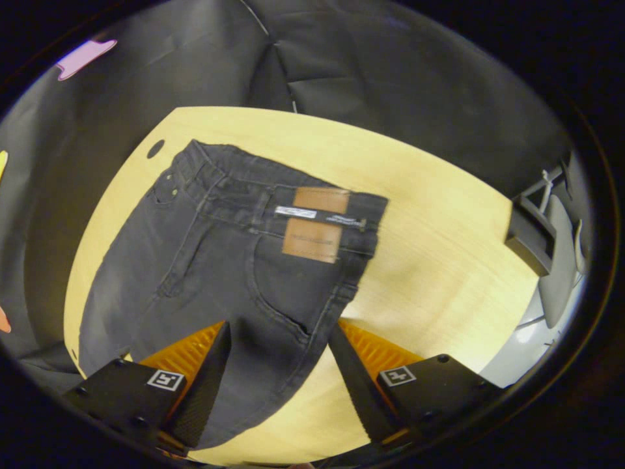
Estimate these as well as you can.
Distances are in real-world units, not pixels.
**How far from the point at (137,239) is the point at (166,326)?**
16 cm

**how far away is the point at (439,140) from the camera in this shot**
63 cm

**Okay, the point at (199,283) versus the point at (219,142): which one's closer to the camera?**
the point at (199,283)

